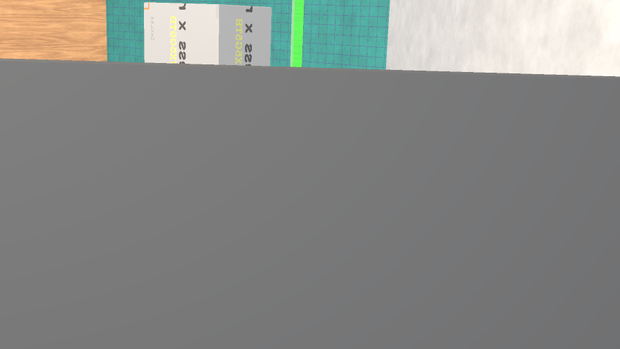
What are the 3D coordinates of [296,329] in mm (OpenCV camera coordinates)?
(-8, 96, 445)

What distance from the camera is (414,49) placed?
1720 millimetres

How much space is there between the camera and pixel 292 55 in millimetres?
2579

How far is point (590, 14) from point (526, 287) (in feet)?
1.901

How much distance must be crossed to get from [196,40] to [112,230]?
8.94 inches

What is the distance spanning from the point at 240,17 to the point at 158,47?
8.3 cm

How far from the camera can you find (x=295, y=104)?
41.5cm

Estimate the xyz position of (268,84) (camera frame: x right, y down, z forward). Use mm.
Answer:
(-23, -51, 410)

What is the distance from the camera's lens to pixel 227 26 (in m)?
0.581

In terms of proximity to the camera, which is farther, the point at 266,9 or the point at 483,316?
the point at 266,9

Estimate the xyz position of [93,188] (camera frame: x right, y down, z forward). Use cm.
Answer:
(-12.3, 0.8, 41.0)

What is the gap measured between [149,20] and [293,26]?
6.421 ft

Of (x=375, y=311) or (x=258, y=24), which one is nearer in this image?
(x=375, y=311)

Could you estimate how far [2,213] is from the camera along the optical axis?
406 mm

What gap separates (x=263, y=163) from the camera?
0.420 metres

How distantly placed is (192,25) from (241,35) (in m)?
0.042

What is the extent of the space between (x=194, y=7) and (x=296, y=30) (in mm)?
1986

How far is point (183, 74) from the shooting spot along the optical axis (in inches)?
15.85

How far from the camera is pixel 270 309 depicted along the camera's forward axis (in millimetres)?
440

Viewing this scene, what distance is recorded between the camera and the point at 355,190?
0.430 metres
